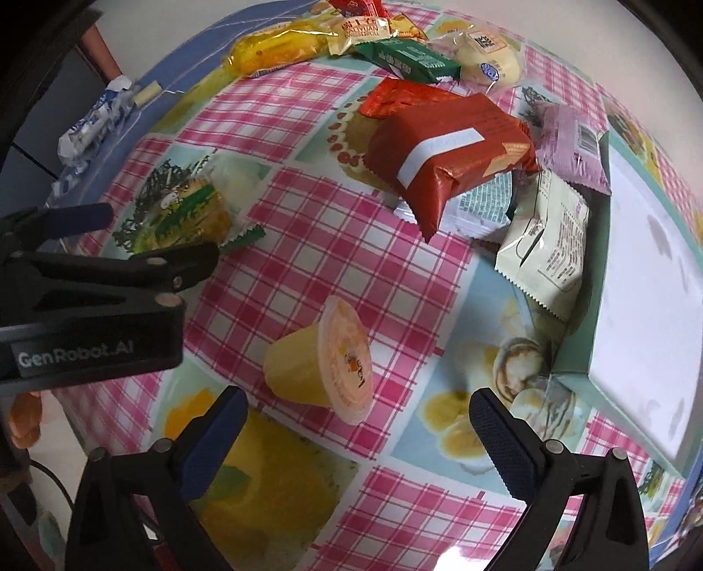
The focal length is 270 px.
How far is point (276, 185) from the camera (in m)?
0.143
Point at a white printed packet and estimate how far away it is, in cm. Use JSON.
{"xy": [540, 254], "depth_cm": 10.7}
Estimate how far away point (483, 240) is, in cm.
13.2
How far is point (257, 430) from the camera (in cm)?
11.8
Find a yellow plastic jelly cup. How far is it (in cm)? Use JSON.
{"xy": [320, 365], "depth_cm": 8.0}
